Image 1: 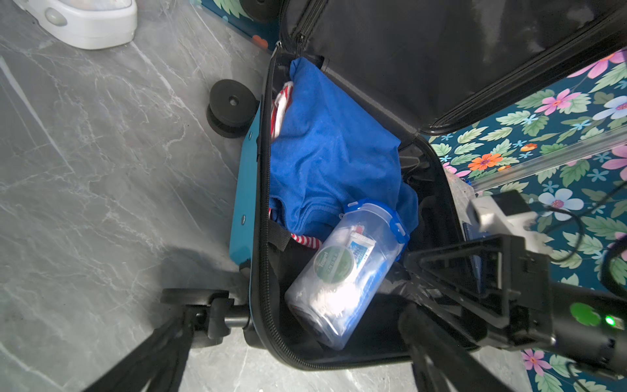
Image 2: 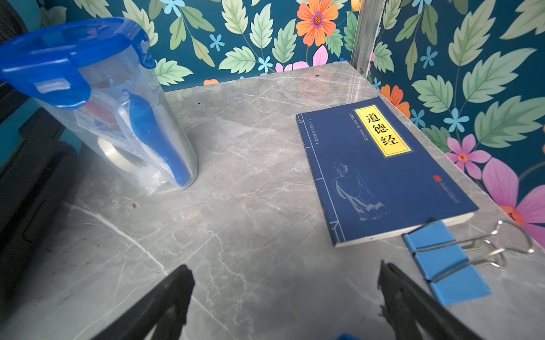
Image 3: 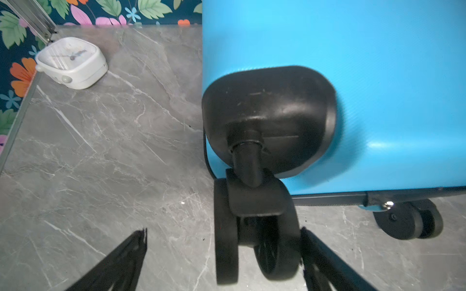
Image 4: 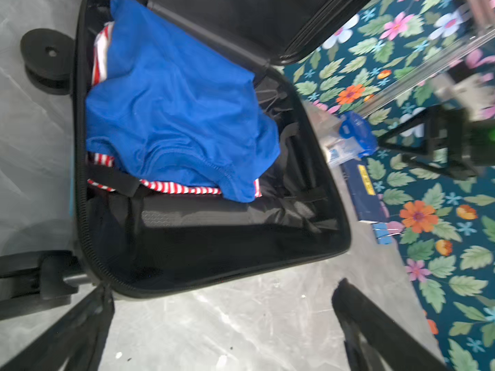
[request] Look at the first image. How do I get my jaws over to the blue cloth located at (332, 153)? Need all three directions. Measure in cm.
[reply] right: 4.2, up: 0.8, forward: 21.4
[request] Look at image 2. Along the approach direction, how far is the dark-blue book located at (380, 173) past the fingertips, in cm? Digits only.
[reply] 11.9
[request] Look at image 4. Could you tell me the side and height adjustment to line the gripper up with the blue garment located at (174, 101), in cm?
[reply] left: 6.5, up: 2.5
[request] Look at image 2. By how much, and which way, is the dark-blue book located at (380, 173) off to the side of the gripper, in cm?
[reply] right: 10.9
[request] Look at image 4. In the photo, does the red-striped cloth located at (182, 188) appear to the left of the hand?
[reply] Yes.
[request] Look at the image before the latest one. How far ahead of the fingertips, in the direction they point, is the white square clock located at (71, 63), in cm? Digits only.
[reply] 28.4
